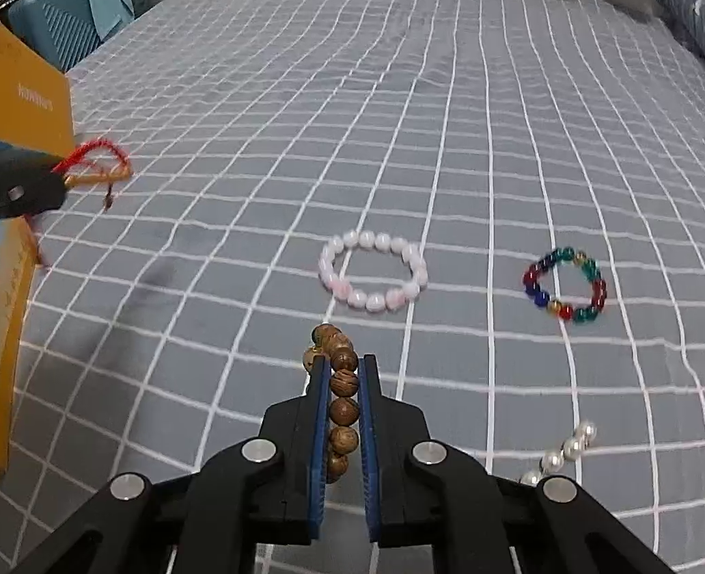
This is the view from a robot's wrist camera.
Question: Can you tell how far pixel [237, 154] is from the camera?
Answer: approximately 407 millimeters

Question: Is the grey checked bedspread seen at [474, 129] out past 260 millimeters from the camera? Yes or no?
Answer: yes

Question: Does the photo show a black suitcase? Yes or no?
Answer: no

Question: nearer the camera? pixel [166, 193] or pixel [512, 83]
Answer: pixel [166, 193]

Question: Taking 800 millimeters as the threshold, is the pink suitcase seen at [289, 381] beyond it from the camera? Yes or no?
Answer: pink suitcase not visible

